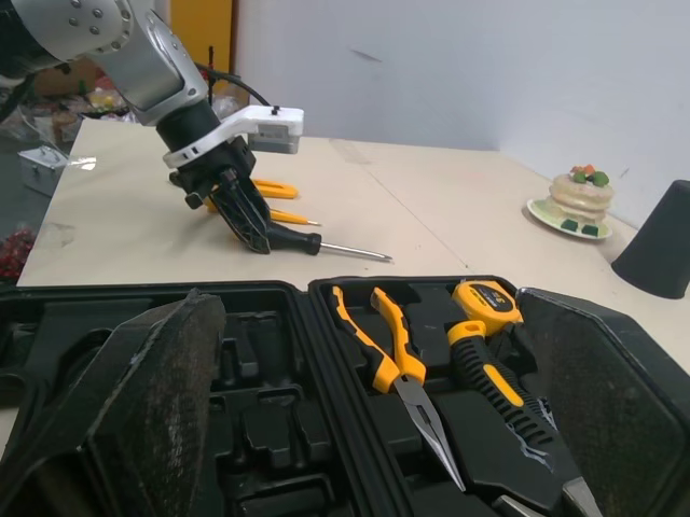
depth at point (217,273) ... 13.6 inches
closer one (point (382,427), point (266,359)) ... Point (382,427)
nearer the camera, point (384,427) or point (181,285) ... Point (384,427)
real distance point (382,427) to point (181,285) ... 6.4 inches
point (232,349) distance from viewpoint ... 10.1 inches
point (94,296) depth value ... 10.6 inches
